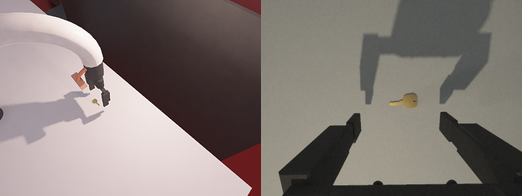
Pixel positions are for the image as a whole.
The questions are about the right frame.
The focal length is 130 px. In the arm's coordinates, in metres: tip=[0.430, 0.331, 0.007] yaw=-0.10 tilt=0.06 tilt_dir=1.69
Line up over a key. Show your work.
Key: pixel (407, 101)
Where the gripper would land: (398, 112)
Offset right in the picture ≈ 0.012 m
Offset up in the picture ≈ 0.017 m
Picture right, in the arm's axes = (cos(yaw), sin(yaw)) = (cos(-0.10), sin(-0.10)) = (0.995, -0.100)
Picture up, in the arm's axes = (-sin(yaw), cos(yaw)) = (0.100, 0.995)
Move = offset right * picture right + offset up * picture up = 0.012 * (0.995, -0.100) + 0.017 * (0.100, 0.995) = (0.014, 0.016) m
Target = tip + move = (0.430, 0.331) + (0.014, 0.016) = (0.444, 0.347) m
Distance to move = sqrt(0.014^2 + 0.016^2) = 0.021 m
Lined up to begin with (within 0.02 m)? 0.021 >= 0.02, so no
